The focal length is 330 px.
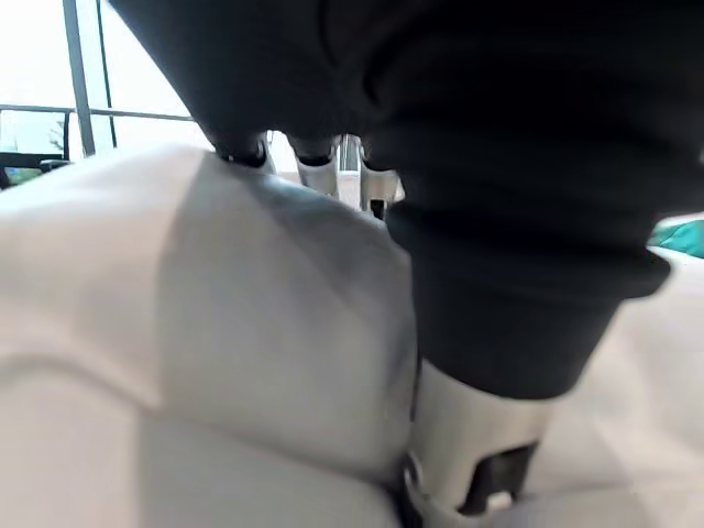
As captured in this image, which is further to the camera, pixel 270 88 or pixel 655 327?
pixel 655 327

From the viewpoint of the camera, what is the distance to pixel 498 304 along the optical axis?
2.18 inches

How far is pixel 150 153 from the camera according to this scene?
130mm

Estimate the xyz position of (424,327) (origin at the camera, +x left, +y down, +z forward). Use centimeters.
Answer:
(-1.3, 1.1, 6.8)

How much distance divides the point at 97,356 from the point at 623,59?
0.418 feet

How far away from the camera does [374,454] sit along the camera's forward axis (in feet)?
0.280

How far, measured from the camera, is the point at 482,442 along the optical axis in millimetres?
70

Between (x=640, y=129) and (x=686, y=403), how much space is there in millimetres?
91

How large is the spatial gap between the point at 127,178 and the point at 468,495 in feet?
0.483

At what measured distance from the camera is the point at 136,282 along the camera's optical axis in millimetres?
102

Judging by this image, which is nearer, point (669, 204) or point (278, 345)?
point (669, 204)

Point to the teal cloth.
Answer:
(686, 235)

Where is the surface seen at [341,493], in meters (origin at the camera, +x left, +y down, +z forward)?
(0.005, 0.052, 0.080)

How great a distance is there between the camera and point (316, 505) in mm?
76

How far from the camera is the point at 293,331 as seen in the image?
98mm

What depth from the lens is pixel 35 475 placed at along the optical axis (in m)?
0.071

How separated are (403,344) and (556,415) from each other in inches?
1.61

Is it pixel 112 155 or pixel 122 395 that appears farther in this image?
pixel 112 155
